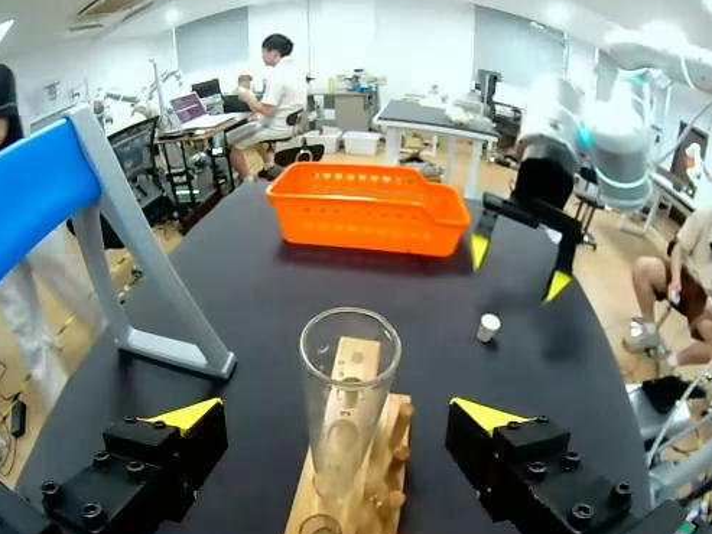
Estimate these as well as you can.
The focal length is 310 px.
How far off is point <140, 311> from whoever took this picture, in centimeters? It's about 33.8 cm away.
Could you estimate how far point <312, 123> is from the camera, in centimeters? 368.2 cm or so.
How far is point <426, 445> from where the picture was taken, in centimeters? About 22.8 cm from the camera.
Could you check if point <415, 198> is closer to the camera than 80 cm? Yep
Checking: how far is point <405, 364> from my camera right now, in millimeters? It's about 300 mm away.
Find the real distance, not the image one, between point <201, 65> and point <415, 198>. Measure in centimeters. 610.0 cm or so.
